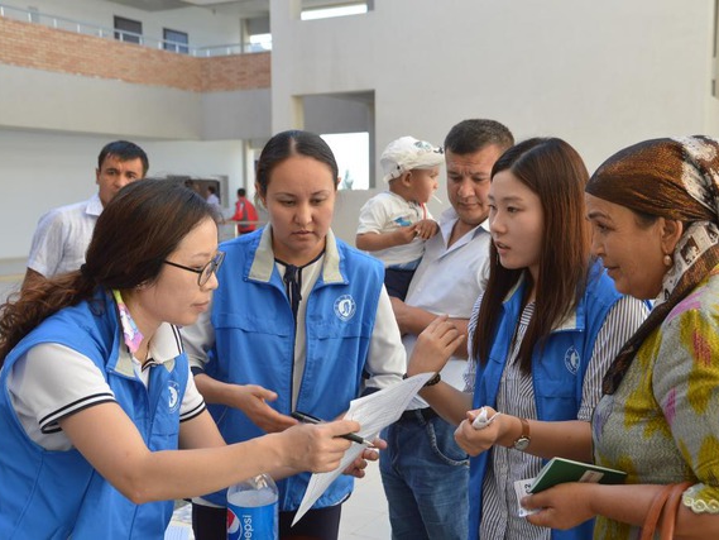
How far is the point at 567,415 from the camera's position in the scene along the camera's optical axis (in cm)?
158

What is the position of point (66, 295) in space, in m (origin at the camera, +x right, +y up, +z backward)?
(-0.58, -0.05, -1.41)

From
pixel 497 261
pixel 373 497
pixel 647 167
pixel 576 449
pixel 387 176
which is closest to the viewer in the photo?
pixel 647 167

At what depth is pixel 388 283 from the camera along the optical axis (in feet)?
8.77

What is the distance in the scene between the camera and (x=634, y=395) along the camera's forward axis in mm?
1240

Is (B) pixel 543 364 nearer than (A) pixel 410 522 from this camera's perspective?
Yes

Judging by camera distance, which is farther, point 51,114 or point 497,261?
point 51,114

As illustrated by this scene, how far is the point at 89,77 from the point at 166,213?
15.5 meters

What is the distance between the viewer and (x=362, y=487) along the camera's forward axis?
403cm

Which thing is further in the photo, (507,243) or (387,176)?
(387,176)

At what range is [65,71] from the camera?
14.9 meters

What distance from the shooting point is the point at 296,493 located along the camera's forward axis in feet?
6.08

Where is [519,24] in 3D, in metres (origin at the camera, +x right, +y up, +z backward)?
(2.43, 3.71, -10.71)

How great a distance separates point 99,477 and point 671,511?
1011mm

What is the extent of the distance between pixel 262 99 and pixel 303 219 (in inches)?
623

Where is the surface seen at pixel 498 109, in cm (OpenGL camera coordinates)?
(216, 249, -1099)

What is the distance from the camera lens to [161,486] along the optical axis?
4.19 feet

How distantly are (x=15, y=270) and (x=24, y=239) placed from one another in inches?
118

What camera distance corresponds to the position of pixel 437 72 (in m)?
11.4

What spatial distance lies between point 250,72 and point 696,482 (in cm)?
1693

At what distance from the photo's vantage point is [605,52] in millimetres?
10180

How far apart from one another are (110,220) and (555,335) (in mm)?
983

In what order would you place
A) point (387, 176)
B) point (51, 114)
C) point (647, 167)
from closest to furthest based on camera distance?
point (647, 167) → point (387, 176) → point (51, 114)
